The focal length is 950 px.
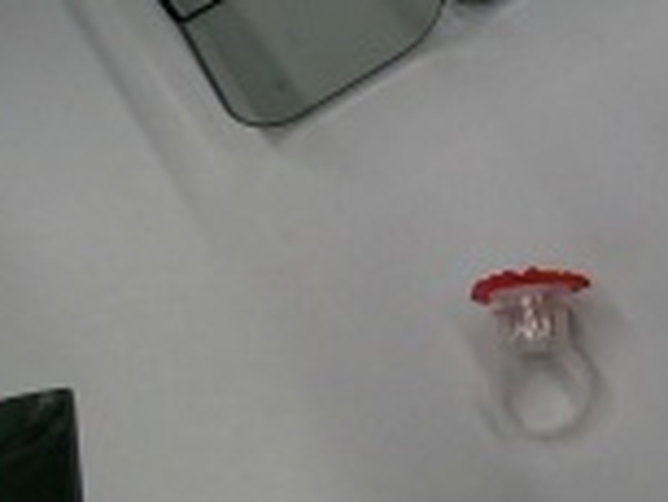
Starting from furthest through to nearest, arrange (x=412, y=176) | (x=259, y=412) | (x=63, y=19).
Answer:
(x=63, y=19), (x=412, y=176), (x=259, y=412)

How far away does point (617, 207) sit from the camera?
8.03 inches

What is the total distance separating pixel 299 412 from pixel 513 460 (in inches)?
1.83

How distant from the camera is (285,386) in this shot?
0.666 ft

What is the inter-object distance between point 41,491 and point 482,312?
14.0cm

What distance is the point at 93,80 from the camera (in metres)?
0.26

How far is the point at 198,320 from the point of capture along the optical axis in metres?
0.22

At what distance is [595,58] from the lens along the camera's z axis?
0.742 feet

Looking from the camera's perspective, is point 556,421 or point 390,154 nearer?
point 556,421

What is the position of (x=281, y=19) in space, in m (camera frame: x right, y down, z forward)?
(-0.012, -0.058, 0.252)

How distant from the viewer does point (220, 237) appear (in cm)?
22.7

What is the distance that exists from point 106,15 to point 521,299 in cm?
15.3

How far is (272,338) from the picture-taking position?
210mm

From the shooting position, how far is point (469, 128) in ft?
0.74

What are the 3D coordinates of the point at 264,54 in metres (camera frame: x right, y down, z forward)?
(-0.017, -0.049, 0.248)

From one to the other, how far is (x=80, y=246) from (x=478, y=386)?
4.10 inches

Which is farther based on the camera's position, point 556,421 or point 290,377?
point 290,377

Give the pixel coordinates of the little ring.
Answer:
(534, 351)
